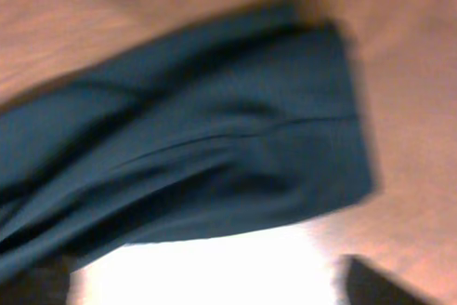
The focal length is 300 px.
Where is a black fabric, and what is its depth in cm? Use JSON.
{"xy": [195, 143], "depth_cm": 20.4}
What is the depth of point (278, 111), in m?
0.195
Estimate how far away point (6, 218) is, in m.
0.213
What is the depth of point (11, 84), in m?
0.199
